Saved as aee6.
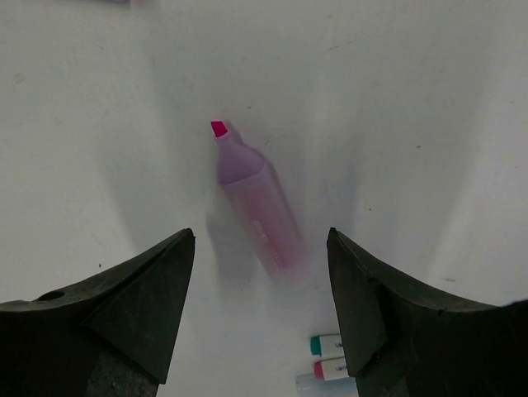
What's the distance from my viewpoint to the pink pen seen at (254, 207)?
15.7 cm
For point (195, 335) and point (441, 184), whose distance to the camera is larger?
Point (195, 335)
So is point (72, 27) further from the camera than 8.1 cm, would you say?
Yes
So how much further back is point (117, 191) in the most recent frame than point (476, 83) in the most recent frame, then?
2.9 cm
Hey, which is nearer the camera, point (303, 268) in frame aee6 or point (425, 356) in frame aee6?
Point (425, 356) in frame aee6
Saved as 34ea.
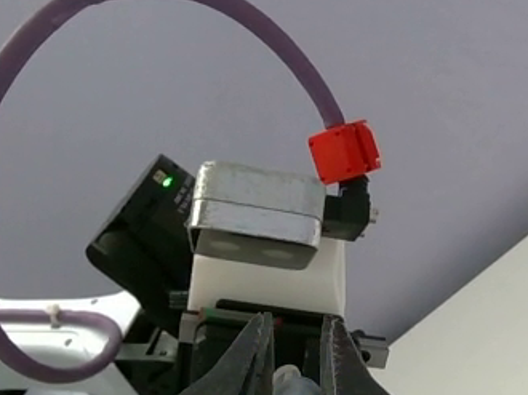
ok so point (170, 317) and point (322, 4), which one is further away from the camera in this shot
Point (322, 4)
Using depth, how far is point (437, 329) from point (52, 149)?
48.5 cm
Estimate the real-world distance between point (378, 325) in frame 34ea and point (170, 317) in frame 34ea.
54.8 cm
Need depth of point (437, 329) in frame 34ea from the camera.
72.0 cm
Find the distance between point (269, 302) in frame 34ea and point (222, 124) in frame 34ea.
48.3 cm
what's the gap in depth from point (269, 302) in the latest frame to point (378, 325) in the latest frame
56.7 cm
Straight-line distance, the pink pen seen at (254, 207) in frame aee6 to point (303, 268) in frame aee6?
5.9 cm
